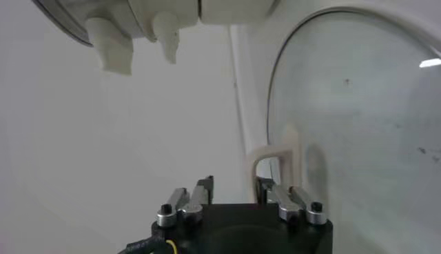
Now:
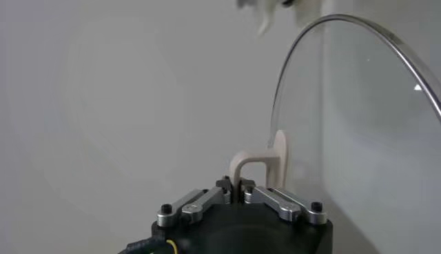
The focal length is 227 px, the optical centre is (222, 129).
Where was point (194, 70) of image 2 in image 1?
[98, 104]
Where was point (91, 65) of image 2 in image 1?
out of view
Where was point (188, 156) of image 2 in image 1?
[100, 202]
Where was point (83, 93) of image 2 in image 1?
out of view
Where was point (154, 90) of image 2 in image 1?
[50, 131]
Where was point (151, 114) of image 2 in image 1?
[50, 159]
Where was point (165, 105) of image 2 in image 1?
[66, 146]
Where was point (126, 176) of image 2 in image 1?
[23, 236]
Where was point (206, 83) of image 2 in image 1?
[113, 118]
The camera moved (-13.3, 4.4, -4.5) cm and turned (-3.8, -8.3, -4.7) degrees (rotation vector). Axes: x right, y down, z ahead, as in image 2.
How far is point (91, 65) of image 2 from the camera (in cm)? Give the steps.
Same point in image 1: out of view, so can't triangulate
Estimated depth: about 61.6 cm
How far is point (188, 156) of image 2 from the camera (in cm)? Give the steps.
Same point in image 1: (100, 202)
Lens distortion: small
With the camera's turn undone = (100, 202) rotated by (3.8, 8.3, 4.7) degrees = (137, 174)
Disparity in x = 137 - 188 = -51 px
Pixels from centre = 137 - 222 = -85 px
Depth = (focal length * move right - pixels from centre * move ahead) / disparity = (227 * (-13.3) - (-85) * (-4.5)) / (-51) = (-3019.1 - 382.5) / (-51) = -3401.6 / (-51) = 66.7 cm
